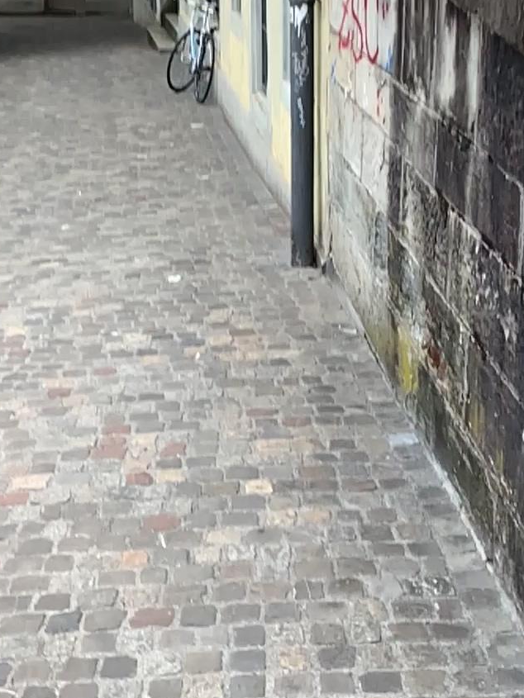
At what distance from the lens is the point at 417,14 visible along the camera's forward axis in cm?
392

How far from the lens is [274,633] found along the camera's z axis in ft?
9.97

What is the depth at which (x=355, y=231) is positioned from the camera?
16.2 ft

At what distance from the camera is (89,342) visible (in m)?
5.01

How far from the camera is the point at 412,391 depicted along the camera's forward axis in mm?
4296

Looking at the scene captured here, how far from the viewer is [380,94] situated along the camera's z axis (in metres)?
4.47

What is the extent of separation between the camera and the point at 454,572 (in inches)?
130

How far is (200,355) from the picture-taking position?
482cm
